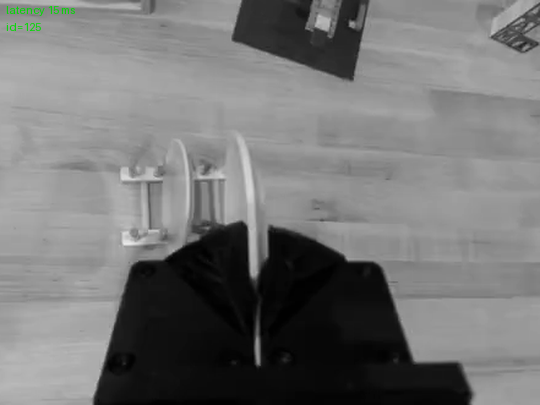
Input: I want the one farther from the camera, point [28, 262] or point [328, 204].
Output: point [328, 204]
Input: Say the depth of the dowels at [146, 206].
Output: 473 mm
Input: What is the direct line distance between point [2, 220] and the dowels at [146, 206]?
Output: 143 mm
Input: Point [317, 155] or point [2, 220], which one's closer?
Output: point [2, 220]
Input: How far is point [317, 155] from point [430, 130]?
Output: 163 mm
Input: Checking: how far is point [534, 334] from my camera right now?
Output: 594 mm
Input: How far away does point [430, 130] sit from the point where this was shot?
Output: 595 mm
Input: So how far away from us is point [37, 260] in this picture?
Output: 445 mm
